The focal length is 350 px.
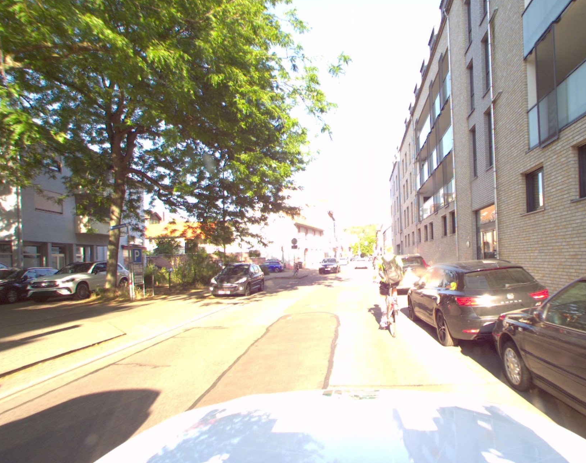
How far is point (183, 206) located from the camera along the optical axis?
21773 mm

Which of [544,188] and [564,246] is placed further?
[544,188]

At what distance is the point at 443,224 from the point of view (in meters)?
20.6

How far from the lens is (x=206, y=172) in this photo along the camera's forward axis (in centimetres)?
1085

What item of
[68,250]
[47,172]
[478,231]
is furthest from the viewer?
[68,250]

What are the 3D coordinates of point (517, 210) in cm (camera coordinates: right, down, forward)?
(705, -67, 1010)

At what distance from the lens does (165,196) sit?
19.9 m

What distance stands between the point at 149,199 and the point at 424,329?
18.2 metres

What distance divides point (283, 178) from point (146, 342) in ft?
24.1

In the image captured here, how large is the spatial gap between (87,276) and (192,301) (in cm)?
549

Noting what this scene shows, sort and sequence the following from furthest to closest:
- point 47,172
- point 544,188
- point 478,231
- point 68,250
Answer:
point 68,250 → point 47,172 → point 478,231 → point 544,188

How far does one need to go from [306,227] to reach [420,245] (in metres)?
29.9

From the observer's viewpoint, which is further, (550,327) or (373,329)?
(373,329)

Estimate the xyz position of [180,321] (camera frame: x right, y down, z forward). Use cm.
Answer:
(-300, 246, 1007)

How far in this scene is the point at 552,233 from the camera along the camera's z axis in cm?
808

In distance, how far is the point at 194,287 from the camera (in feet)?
65.7

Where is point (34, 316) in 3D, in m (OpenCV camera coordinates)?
(-7.41, 2.52, 11.42)

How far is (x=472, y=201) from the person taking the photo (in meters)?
14.7

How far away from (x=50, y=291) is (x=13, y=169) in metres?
6.90

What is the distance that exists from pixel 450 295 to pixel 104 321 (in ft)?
29.5

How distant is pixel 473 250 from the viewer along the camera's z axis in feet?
48.3

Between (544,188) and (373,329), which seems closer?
(373,329)

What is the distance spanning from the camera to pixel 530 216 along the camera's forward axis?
9263 mm
